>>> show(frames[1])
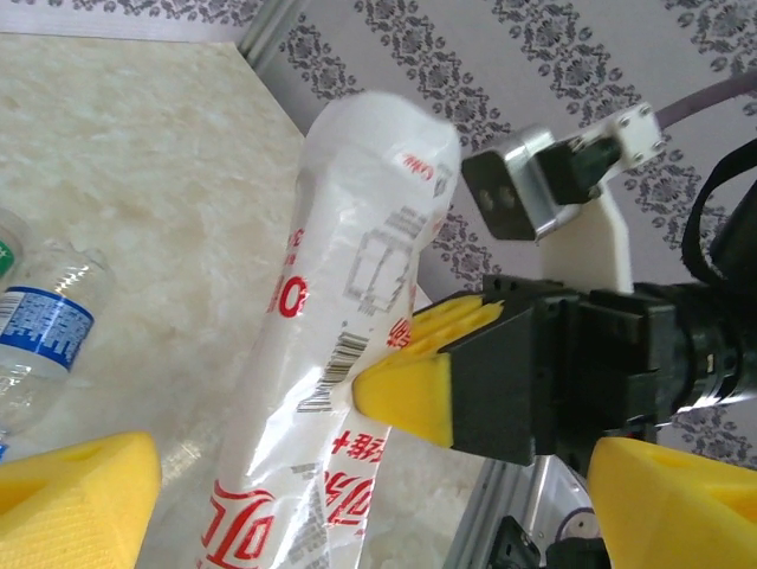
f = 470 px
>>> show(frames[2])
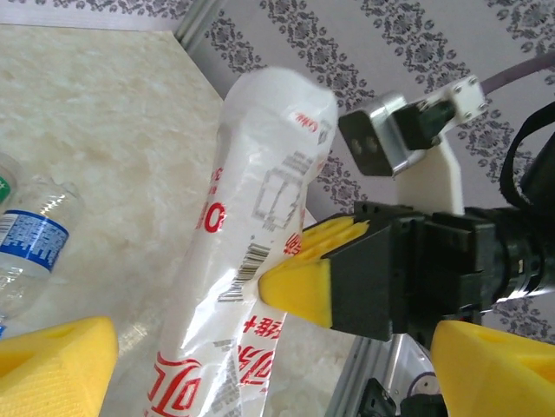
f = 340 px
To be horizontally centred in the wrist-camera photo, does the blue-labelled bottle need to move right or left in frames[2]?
Right.
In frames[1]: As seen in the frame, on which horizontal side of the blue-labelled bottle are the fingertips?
Right.
